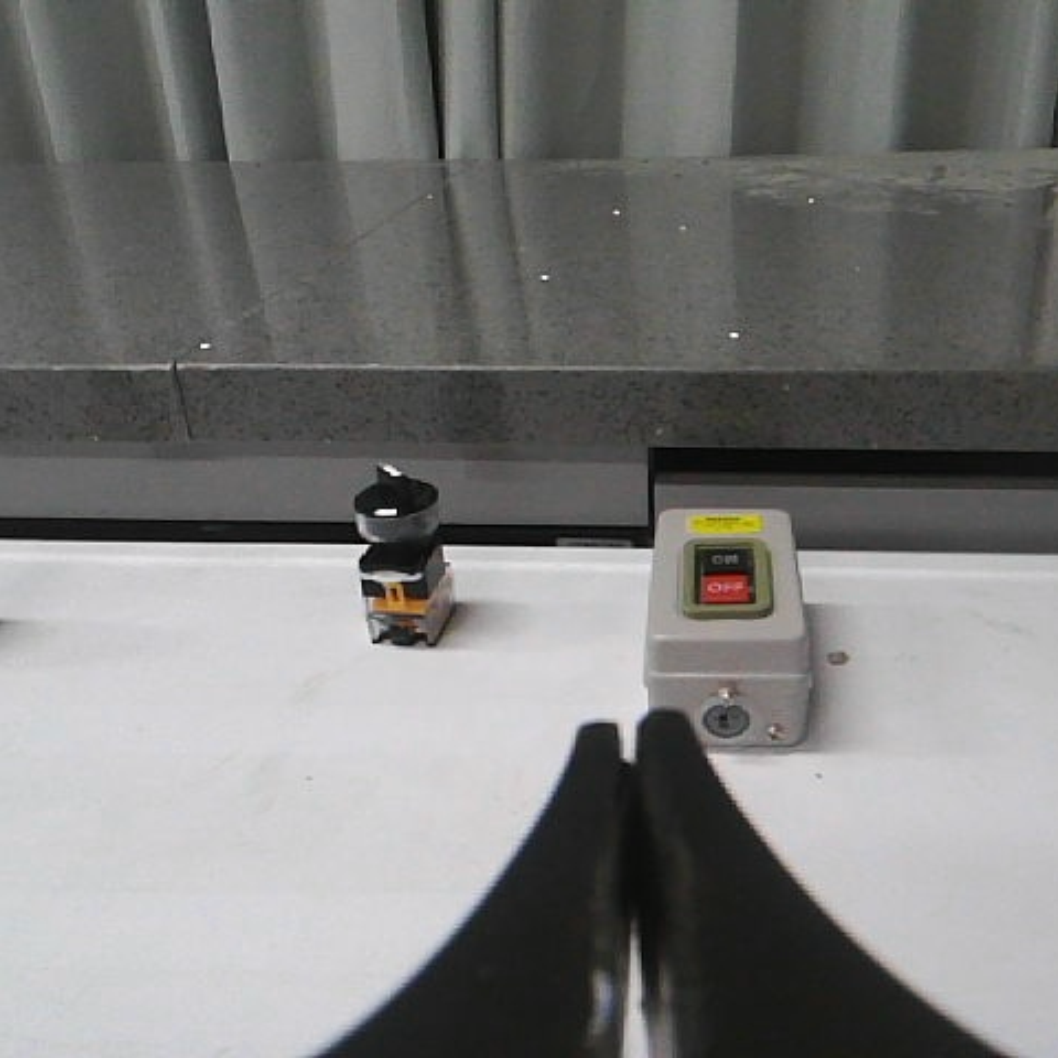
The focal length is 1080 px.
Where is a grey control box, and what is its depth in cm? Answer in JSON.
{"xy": [726, 629], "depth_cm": 38.1}
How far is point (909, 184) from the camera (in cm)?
87.3
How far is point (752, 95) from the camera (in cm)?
105.2
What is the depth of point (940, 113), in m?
1.04
